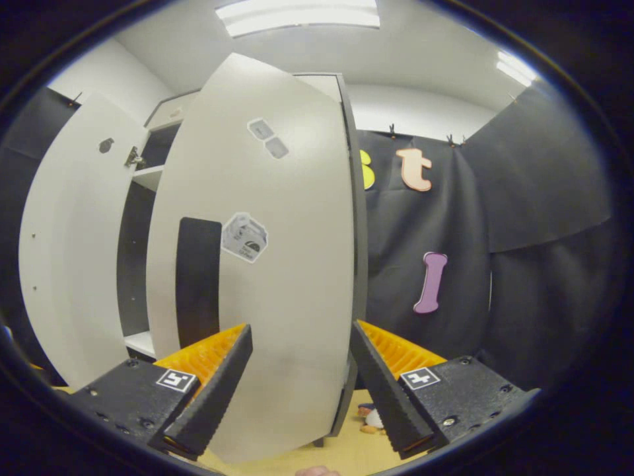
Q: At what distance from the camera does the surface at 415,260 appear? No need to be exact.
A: The surface at 415,260 sits about 34 inches away.
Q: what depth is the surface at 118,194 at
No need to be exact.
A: About 12 inches from the camera.
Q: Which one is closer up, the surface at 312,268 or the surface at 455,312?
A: It looks like the surface at 312,268 is nearer.
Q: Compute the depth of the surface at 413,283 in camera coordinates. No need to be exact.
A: Somewhere near 33 inches.
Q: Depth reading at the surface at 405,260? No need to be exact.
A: Looks like 34 inches.
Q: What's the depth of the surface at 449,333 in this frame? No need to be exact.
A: The depth is 30 inches.
